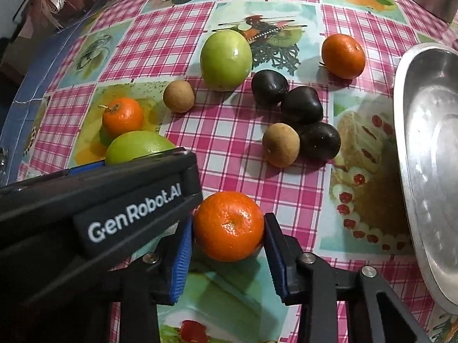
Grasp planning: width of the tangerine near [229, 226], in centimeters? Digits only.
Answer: 3.7
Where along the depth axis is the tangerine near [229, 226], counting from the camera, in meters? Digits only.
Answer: 0.101
